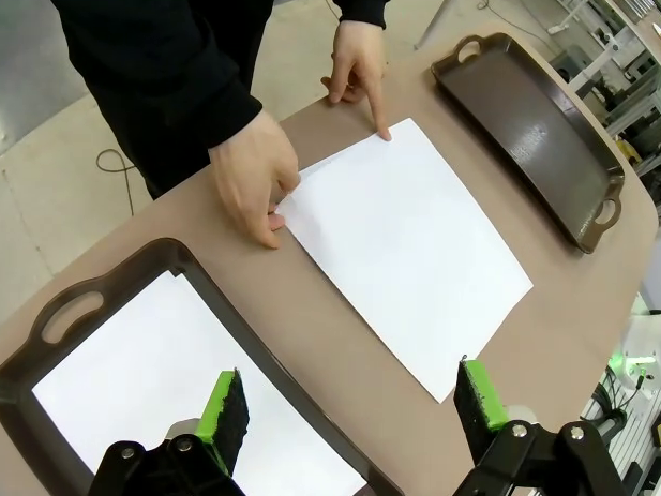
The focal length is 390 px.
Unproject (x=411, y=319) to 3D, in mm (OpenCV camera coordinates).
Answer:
(94, 83, 435)

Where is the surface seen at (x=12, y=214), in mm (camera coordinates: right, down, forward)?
(-1223, -133, 1126)

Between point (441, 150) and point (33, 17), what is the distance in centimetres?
232.1

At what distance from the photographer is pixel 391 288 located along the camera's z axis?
441 mm

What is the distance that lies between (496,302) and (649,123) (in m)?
2.596

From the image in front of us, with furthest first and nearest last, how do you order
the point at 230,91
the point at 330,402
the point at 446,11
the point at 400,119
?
1. the point at 446,11
2. the point at 400,119
3. the point at 330,402
4. the point at 230,91

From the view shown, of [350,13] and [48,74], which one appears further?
[48,74]

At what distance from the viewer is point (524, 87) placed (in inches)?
24.76

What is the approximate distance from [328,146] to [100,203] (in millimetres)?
1136

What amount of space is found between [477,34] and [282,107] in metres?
1.089

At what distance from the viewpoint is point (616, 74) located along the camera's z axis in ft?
8.643

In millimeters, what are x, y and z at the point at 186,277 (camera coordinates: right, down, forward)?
(-148, 31, 381)

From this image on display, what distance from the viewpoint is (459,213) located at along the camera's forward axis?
498 mm

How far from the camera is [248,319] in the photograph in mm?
391

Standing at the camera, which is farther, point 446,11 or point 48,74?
point 48,74

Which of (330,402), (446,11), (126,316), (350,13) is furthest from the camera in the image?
(446,11)

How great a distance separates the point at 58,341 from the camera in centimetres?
32.6

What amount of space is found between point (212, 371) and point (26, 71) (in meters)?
1.932

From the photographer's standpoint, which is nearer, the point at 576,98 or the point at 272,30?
the point at 576,98

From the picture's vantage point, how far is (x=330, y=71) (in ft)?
5.508

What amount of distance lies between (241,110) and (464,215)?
12.62 inches

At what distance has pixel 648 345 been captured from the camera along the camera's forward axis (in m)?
0.621

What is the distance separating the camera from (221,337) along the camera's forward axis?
373 mm
